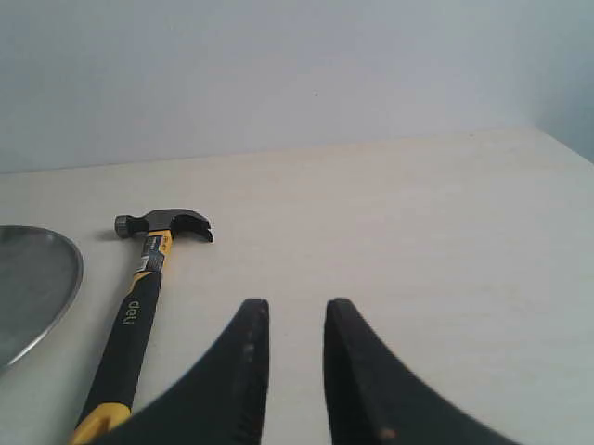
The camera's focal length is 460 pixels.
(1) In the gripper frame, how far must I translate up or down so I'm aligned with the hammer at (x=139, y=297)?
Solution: Down: 132 mm
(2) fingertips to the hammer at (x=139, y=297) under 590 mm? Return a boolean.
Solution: True
